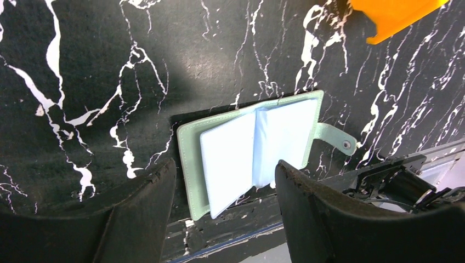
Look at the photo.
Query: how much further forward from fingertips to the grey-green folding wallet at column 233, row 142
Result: 1.9 inches
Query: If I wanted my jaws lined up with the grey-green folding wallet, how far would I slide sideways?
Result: right by 0.3 inches
